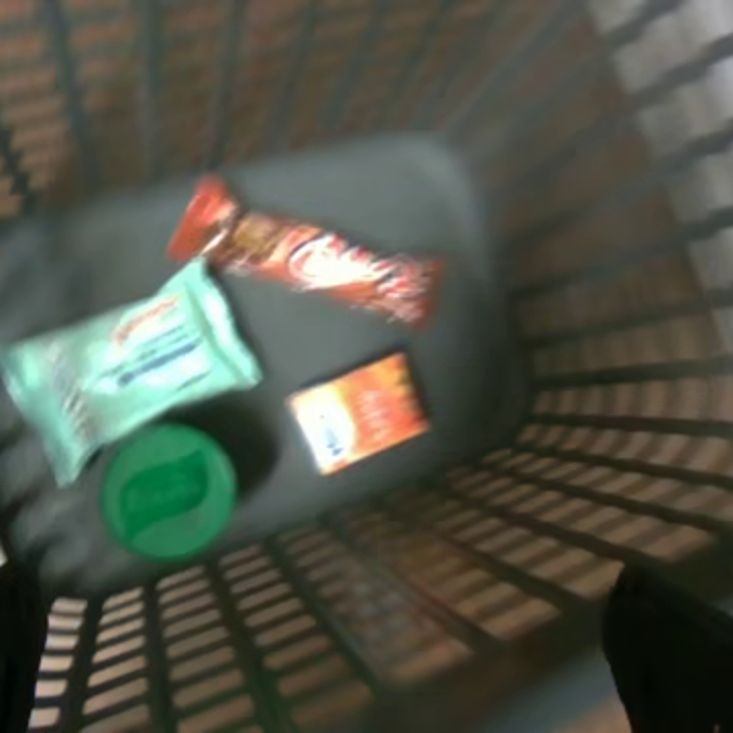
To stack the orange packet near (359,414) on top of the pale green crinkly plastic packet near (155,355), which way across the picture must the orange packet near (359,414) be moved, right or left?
left
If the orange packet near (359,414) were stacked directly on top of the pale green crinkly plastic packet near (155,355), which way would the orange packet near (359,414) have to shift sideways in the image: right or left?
left
